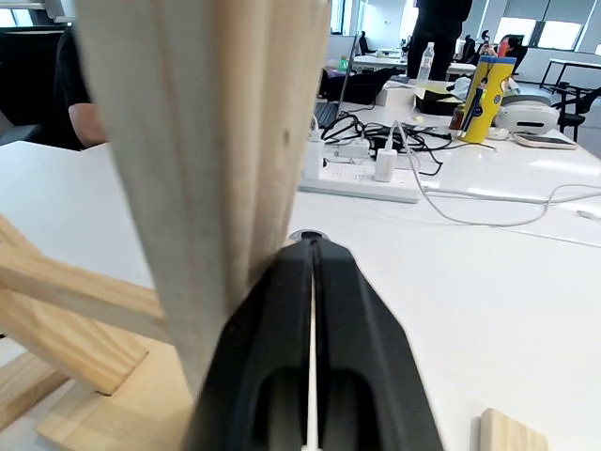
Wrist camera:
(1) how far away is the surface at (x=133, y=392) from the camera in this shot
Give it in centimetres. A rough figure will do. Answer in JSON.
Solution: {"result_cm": 19}
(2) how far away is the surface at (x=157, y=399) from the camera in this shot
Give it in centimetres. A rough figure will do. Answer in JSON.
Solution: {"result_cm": 19}
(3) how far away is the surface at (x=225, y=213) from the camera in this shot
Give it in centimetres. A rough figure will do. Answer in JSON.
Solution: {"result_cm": 7}
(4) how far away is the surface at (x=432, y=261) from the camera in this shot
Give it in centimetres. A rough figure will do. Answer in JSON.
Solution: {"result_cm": 35}
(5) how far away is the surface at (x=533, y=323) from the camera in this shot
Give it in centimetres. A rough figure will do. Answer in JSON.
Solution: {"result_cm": 28}
